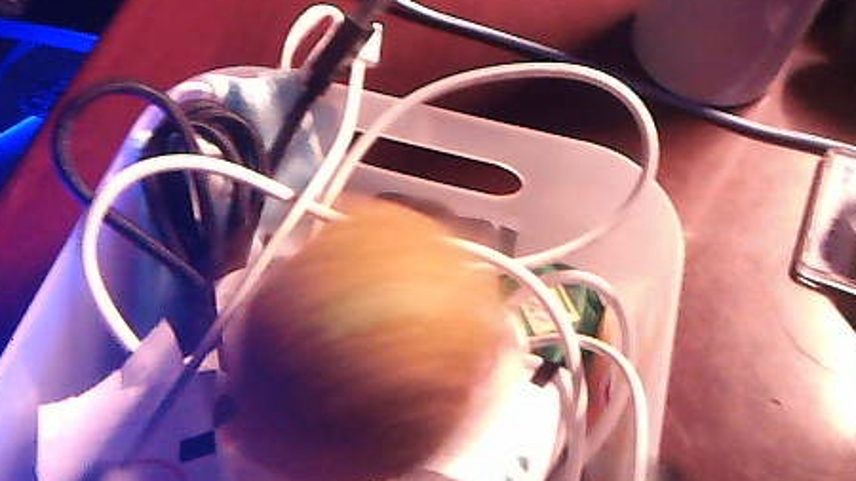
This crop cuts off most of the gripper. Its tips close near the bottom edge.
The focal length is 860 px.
So how far away from us is the translucent box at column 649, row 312 in this picture?
22.1 cm
Must the jaws be moved left so they line up with the translucent box? Answer yes or no.
no
What is the remaining forward travel for the fingers to reach the kiwi?
6.8 cm
What's the left-right separation from the fingertips to the kiwi?
1.4 cm to the left
